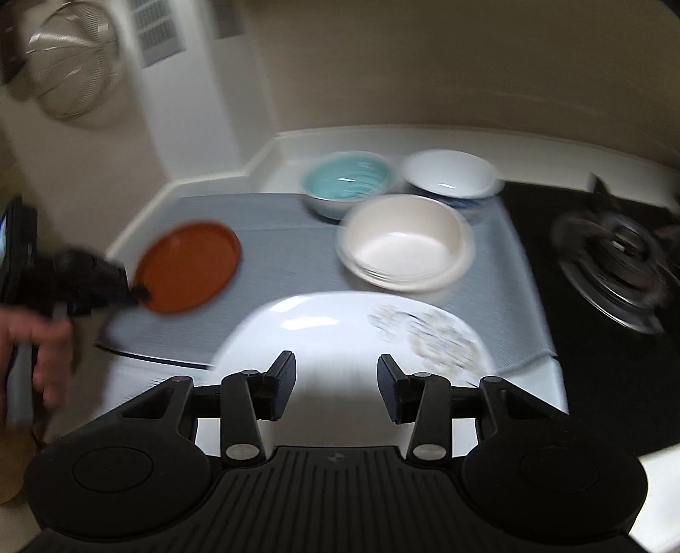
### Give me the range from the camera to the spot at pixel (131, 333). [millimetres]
approximately 323 millimetres

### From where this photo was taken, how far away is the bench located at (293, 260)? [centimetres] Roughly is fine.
approximately 37 centimetres

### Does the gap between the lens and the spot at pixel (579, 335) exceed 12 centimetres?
yes

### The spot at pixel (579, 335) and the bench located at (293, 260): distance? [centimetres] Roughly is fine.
approximately 33 centimetres

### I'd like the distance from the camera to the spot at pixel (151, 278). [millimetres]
approximately 365 millimetres

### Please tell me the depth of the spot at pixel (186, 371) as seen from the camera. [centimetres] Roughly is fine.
approximately 28 centimetres

